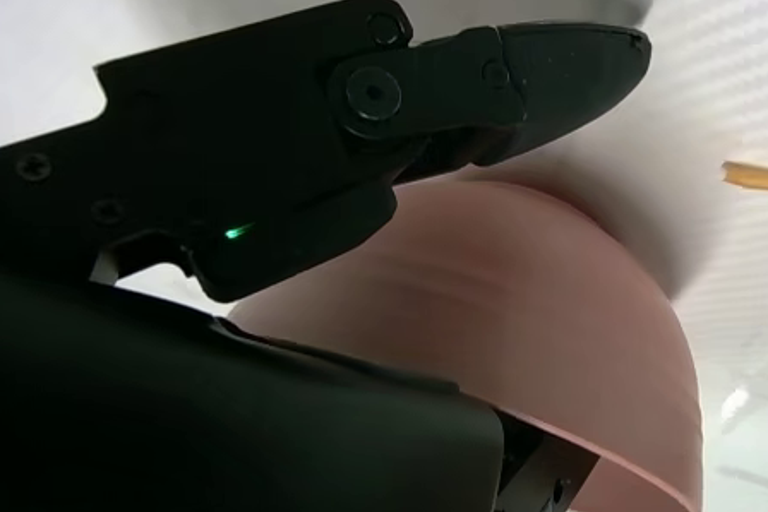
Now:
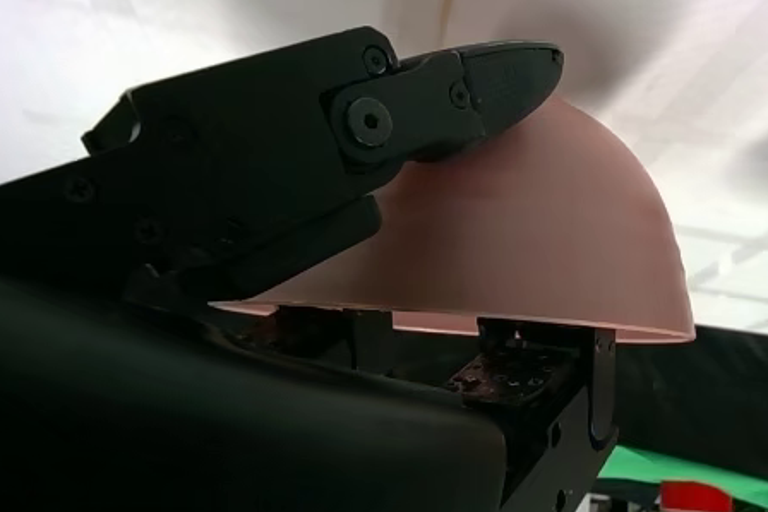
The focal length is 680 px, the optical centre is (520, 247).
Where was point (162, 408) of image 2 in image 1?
on the gripper
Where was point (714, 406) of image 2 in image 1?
out of view
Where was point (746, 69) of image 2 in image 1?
out of view
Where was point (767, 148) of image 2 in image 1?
out of view
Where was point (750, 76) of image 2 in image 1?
out of view
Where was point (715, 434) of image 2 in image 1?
out of view
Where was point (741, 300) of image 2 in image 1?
out of view
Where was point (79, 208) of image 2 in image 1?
on the gripper
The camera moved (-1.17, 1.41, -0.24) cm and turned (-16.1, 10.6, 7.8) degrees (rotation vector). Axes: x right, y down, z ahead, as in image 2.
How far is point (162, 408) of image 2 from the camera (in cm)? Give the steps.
In image 1: it moves with the camera, so can't triangulate
Depth by eye: about 6.1 cm
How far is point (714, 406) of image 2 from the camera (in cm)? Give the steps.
In image 1: out of view, so can't triangulate
Depth by eye: about 90.1 cm
